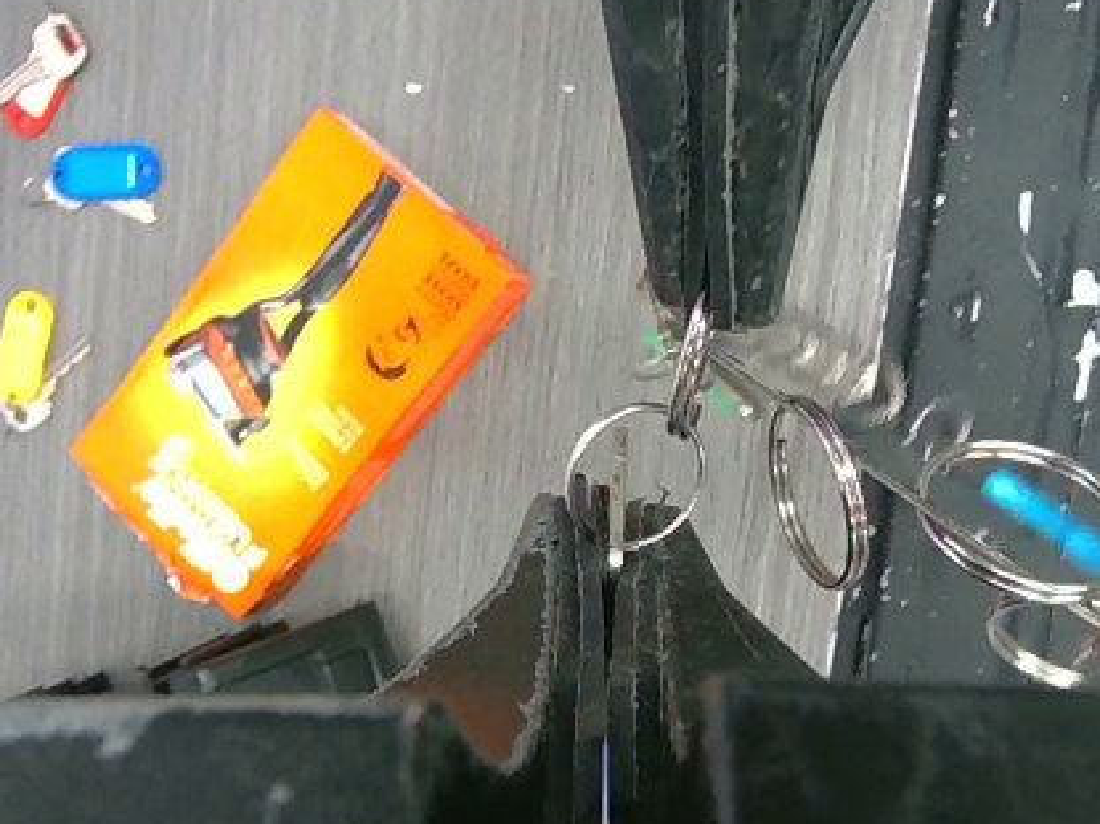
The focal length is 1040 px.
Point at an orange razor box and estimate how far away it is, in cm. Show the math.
Pixel: (351, 295)
Endpoints: (148, 542), (431, 194)
Apparent size = √((431 - 148)² + (542 - 194)²) = 449 px
Physical size ≈ 17.9 cm
Distance from the camera = focal length · physical size / apparent size = 1040 · 17.9 / 449 = 41.5 cm
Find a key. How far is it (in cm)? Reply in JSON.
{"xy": [56, 56], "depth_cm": 42.6}
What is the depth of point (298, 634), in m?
0.37
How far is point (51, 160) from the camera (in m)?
0.43
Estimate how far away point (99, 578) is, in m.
0.44
